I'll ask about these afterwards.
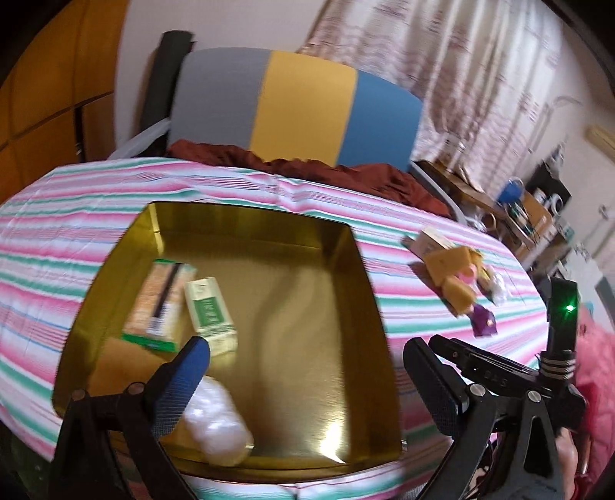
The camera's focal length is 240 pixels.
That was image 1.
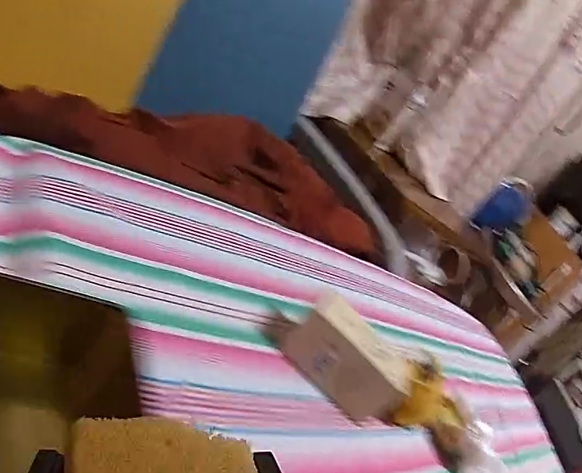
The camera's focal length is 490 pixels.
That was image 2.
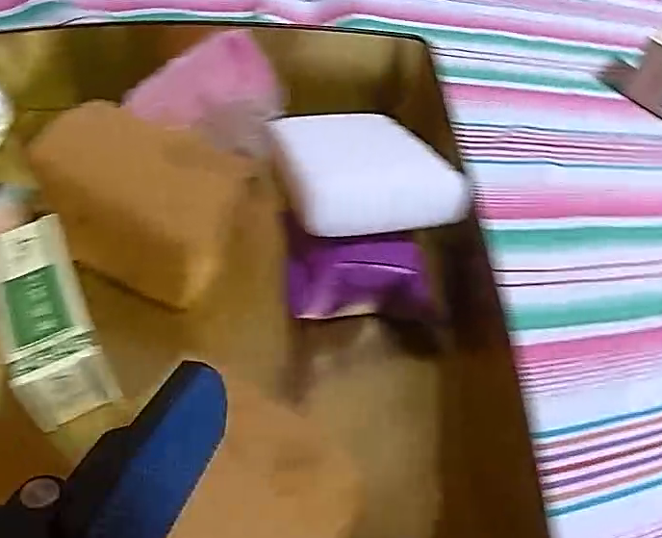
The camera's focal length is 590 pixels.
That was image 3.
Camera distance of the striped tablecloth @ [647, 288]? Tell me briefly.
That's 255 millimeters.

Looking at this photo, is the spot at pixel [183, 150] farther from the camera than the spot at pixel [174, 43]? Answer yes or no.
No.

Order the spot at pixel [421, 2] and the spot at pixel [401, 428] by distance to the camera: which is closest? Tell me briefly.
The spot at pixel [401, 428], it seems.

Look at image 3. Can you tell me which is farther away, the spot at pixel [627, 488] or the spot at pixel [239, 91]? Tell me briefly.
The spot at pixel [239, 91].

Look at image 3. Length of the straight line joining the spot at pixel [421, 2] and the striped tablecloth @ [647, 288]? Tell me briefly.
Looks like 266 millimeters.

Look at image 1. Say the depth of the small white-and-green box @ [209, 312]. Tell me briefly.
Maybe 194 millimeters.

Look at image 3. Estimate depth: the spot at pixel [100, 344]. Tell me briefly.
The depth is 220 millimeters.

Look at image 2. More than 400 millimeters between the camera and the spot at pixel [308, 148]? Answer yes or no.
Yes.

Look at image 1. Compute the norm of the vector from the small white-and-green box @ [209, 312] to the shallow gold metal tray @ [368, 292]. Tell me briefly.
Close to 155 millimeters.

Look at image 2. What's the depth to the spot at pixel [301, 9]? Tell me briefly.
993 millimeters, roughly.

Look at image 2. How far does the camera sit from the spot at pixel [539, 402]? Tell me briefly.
Roughly 2406 millimeters.

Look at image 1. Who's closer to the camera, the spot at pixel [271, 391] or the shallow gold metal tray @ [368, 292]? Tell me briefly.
The spot at pixel [271, 391].

